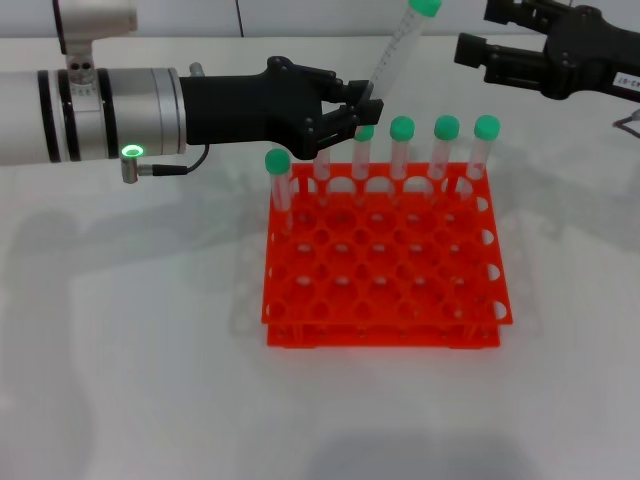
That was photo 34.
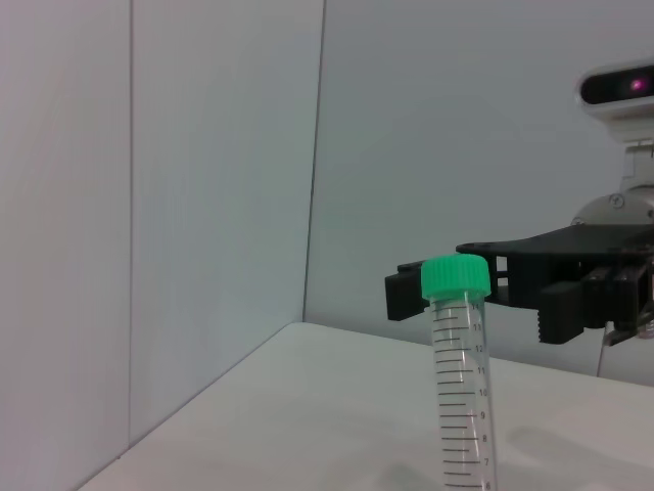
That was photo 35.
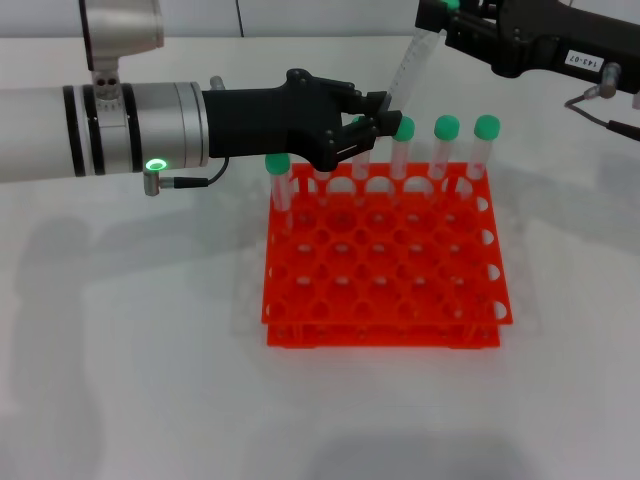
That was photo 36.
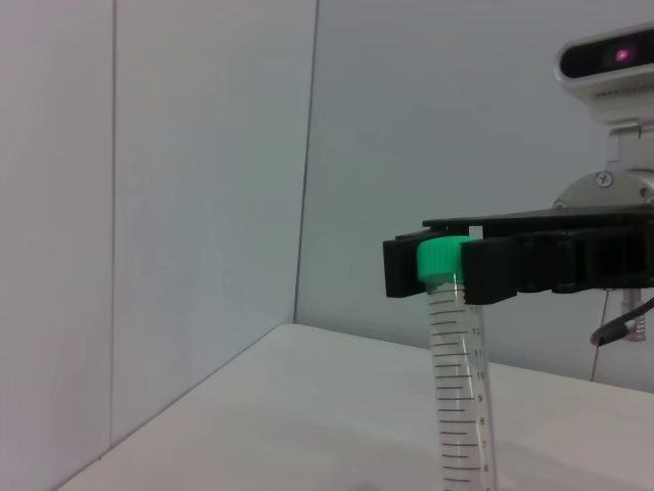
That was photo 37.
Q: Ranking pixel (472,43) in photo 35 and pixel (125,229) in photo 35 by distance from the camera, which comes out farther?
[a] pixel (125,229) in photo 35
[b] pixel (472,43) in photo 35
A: [b] pixel (472,43) in photo 35
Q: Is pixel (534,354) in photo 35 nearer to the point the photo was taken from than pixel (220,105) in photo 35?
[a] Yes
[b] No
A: [b] No
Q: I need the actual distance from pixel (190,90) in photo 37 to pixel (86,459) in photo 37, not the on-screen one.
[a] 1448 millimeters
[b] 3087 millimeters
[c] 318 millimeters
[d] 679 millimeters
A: [c] 318 millimeters
